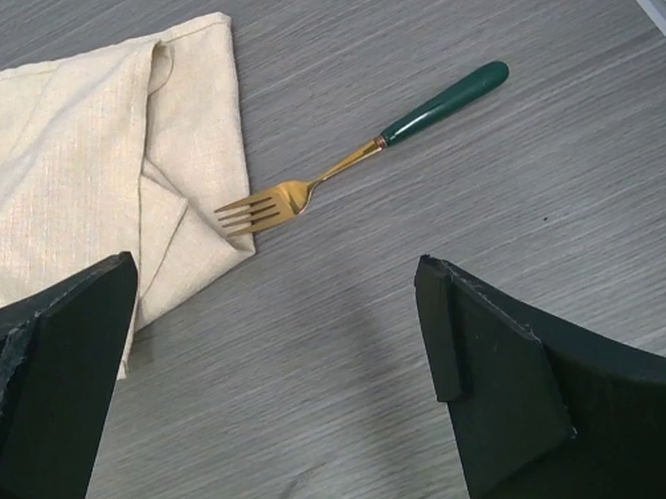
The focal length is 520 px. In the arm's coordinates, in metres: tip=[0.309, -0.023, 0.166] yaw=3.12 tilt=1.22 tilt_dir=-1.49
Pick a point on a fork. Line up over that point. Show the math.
Fork: at (264, 211)
Going straight down, the gripper lands at: (350, 329)
Error right in the image: about -0.050 m
Error up in the image: about 0.070 m
Image right, in the arm's axes = (cos(yaw), sin(yaw)) = (cos(3.12), sin(3.12)) = (-1.000, 0.022)
Image up, in the arm's axes = (-sin(yaw), cos(yaw)) = (-0.022, -1.000)
Move = error right * image right + error up * image up = -0.050 * (-1.000, 0.022) + 0.070 * (-0.022, -1.000) = (0.048, -0.071) m
New position = tip + move = (0.309, -0.023) + (0.048, -0.071) = (0.357, -0.094) m
Distance to move = sqrt(0.048^2 + (-0.071)^2) = 0.086 m
Lined up before the move (within 0.02 m)? 0.086 >= 0.02, so no
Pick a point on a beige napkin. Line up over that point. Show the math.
Beige napkin: at (78, 159)
Going straight down, the gripper lands at: (350, 329)
Error right in the image: about -0.163 m
Error up in the image: about 0.104 m
Image right, in the arm's axes = (cos(yaw), sin(yaw)) = (cos(3.12), sin(3.12)) = (-1.000, 0.022)
Image up, in the arm's axes = (-sin(yaw), cos(yaw)) = (-0.022, -1.000)
Move = error right * image right + error up * image up = -0.163 * (-1.000, 0.022) + 0.104 * (-0.022, -1.000) = (0.161, -0.108) m
New position = tip + move = (0.309, -0.023) + (0.161, -0.108) = (0.470, -0.131) m
Distance to move = sqrt(0.161^2 + (-0.108)^2) = 0.194 m
Lined up before the move (within 0.02 m)? 0.194 >= 0.02, so no
